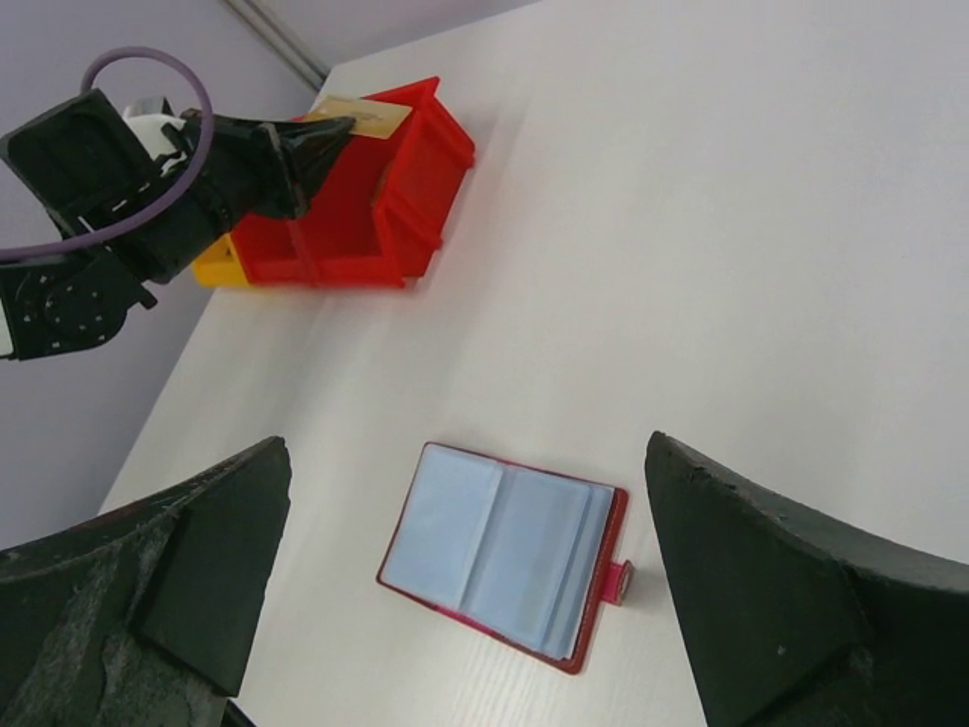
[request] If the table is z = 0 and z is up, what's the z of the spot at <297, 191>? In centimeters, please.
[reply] Its height is 12 centimeters.
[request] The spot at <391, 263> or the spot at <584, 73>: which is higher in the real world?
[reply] The spot at <391, 263> is higher.
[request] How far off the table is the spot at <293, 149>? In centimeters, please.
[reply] Its height is 15 centimeters.
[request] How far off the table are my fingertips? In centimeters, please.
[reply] The tips are 21 centimeters up.
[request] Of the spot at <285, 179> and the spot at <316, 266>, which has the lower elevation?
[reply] The spot at <316, 266> is lower.
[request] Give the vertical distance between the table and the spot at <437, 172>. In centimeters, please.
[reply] It's 4 centimeters up.
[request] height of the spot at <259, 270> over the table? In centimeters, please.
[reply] It's 4 centimeters up.
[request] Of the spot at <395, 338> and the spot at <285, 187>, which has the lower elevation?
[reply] The spot at <395, 338> is lower.
